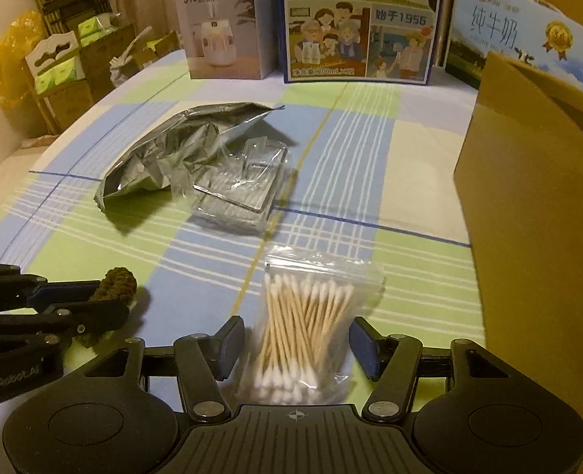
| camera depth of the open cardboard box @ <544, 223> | 0.104 metres |
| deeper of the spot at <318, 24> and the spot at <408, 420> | the spot at <318, 24> |
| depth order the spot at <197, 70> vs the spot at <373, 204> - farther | the spot at <197, 70> |
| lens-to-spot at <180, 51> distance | 0.575 metres |
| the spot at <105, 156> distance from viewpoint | 0.308 metres |
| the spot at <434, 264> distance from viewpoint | 0.193 metres |
